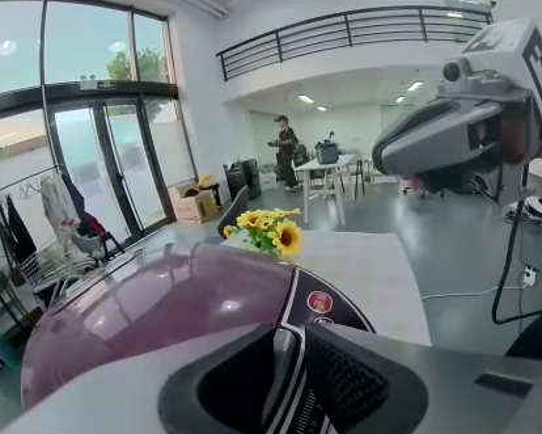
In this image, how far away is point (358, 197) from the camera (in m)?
3.25

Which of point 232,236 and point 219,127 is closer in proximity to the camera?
point 232,236

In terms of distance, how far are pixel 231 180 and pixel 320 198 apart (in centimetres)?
191.0

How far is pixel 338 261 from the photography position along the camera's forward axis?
51.5 centimetres

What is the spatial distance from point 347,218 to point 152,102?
4058mm

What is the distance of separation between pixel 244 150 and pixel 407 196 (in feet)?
13.87

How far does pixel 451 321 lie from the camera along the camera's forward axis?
2.824 feet

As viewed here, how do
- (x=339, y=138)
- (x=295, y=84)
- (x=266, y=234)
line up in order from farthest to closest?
1. (x=339, y=138)
2. (x=295, y=84)
3. (x=266, y=234)

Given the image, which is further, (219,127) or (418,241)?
(219,127)

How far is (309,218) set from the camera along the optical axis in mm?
2770

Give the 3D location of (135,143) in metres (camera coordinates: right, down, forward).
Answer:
(-2.390, -1.304, 3.053)

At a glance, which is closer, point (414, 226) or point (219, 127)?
point (414, 226)

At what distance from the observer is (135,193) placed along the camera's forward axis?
10.281ft

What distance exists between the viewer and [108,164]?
8.728ft

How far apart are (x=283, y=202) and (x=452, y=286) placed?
115.70 inches

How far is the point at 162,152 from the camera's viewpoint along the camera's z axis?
141.09 inches

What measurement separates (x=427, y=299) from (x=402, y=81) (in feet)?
17.17

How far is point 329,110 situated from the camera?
5.59 m

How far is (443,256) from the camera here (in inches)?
56.36

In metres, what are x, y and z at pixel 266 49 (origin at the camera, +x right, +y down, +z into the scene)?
(-0.164, -3.792, 3.739)

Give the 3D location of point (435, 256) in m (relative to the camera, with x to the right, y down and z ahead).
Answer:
(1.525, 0.354, 1.465)

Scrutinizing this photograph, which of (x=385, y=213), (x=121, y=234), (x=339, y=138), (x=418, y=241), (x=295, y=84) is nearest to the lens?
(x=418, y=241)

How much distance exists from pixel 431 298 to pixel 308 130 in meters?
5.92
